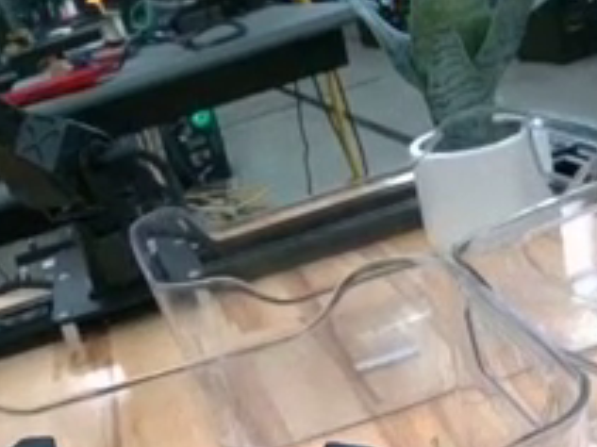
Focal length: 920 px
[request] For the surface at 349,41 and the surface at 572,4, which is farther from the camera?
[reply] The surface at 572,4, it's more distant.
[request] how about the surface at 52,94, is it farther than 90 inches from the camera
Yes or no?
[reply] No.
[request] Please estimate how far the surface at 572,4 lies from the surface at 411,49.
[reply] It comes to 143.3 inches.
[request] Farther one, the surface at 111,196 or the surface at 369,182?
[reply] The surface at 369,182 is further away.
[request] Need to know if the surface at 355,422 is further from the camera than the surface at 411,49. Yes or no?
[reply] No.
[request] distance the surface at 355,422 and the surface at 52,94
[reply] They're about 29.1 inches apart.
